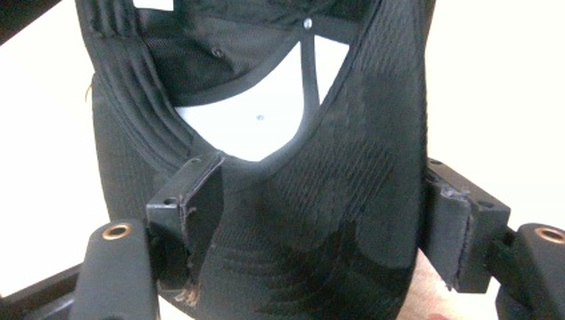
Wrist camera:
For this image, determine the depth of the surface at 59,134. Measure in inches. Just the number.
11.4
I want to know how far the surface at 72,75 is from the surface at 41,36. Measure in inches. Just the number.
8.0
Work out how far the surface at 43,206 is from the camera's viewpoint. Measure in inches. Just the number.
9.2
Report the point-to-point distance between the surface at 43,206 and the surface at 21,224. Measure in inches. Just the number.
0.8
